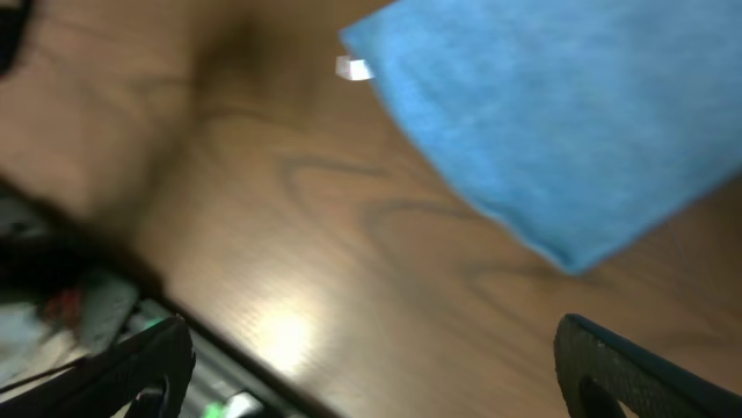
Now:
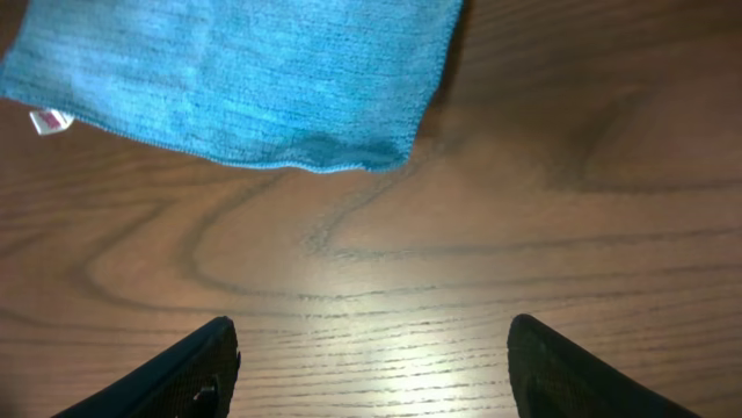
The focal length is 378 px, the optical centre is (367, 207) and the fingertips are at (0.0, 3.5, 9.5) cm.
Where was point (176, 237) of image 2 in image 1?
[375, 197]
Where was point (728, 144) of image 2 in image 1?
out of view
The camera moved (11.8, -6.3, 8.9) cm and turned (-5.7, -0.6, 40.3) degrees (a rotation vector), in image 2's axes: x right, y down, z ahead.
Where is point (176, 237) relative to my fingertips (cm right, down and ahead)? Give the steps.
Same point in image 1: (375, 197)
Lens distortion: small
Corrected for the turn = (375, 197) rotated by (5.7, 0.6, -40.3) degrees = (358, 158)
Shift in x = 358 - 176 = 182 px
Pixels from centre = 358 - 367 = -9 px
Depth = (focal length * move right - pixels from centre * move ahead) / shift = (378 * 11.8 - (-9) * 8.9) / 182 = (4460.4 - (-80.1)) / 182 = 4540.5 / 182 = 24.9 cm
Right of the camera = (x - centre x) * depth / focal length = (176 - 367) * 24.9 / 378 = -12.6 cm
Down from the camera = (y - centre y) * depth / focal length = (237 - 207) * 24.9 / 378 = 2.0 cm
From the fingertips = (right, down, depth) - fingertips = (-12.6, 2.0, 24.9) - (0.0, 3.5, 9.5) = (-12.6, -1.5, 15.4) cm
Between the fingers? no
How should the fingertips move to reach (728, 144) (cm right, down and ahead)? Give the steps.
Same point in image 1: out of view, so can't triangulate
Depth ≈ 16.6 cm
Right of the camera ≈ 16.1 cm
Down from the camera ≈ -2.8 cm
From the fingertips = (right, down, depth) - fingertips = (16.1, -2.8, 16.6) - (0.0, 3.5, 9.5) = (16.1, -6.3, 7.1) cm
Between the fingers? no
